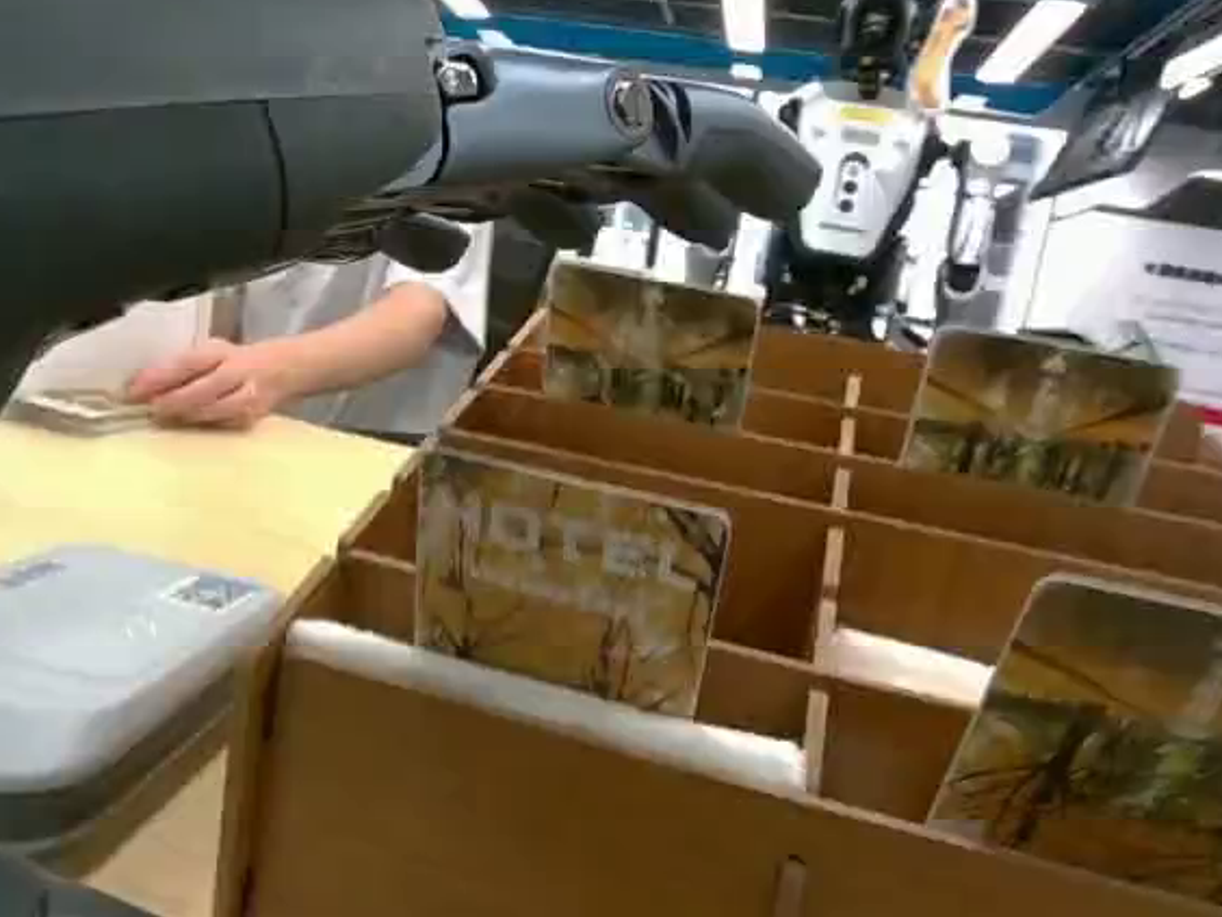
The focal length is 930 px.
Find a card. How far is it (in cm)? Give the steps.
Position in the image: (566, 562)
Edges: (416, 549), (712, 616)
Span in the image = √((712 − 416)² + (616 − 549)²) = 303 px
True span ≈ 4.6 cm
Distance = focal length × true span ÷ span in the image = 930 × 4.6 ÷ 303 = 14.1 cm
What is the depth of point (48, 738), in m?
0.17
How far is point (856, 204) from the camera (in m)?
1.55
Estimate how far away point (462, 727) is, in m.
0.14
